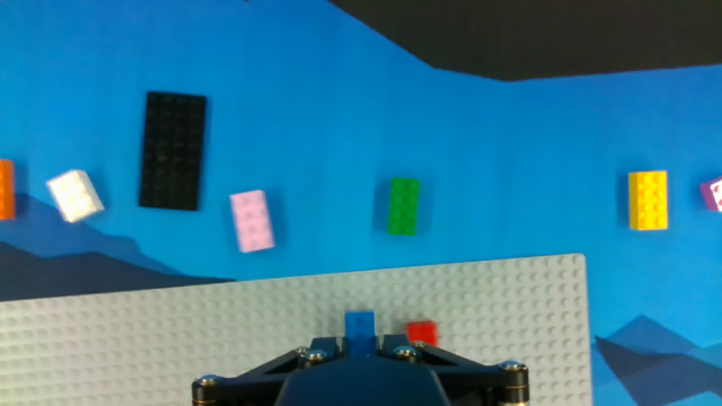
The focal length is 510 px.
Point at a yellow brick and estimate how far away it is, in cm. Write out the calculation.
Pixel: (648, 182)
Endpoints: (648, 171), (648, 229)
Span in pixels = 229 - 171 = 58 px
Real span: about 3.1 cm
Depth = focal length * real span / span in pixels = 510 * 3.1 / 58 = 27.3 cm
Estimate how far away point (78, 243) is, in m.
0.28
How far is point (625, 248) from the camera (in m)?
0.29
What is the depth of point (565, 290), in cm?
28.7
